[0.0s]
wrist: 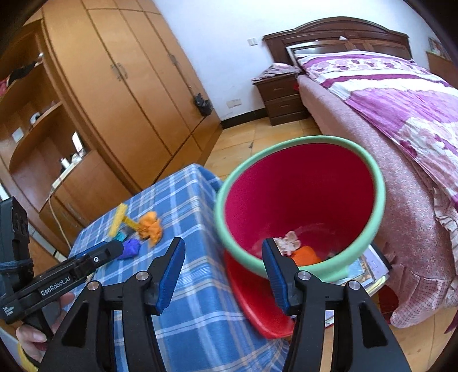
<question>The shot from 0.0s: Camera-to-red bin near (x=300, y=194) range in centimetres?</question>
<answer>36 cm</answer>
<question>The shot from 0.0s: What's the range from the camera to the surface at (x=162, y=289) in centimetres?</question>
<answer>7 cm</answer>
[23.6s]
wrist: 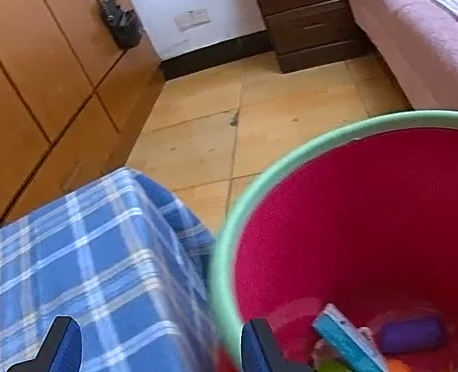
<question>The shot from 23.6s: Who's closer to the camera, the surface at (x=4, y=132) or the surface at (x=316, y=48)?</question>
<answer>The surface at (x=4, y=132)</answer>
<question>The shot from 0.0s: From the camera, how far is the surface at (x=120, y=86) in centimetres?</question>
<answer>82 cm</answer>
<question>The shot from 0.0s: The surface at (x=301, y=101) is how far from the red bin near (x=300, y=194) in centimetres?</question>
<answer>157 cm</answer>
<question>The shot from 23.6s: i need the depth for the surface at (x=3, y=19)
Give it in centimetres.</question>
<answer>105 cm</answer>
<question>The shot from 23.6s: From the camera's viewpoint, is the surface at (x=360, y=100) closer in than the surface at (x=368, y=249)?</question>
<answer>No</answer>
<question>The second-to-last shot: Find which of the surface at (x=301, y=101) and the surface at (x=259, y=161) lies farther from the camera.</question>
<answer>The surface at (x=301, y=101)</answer>
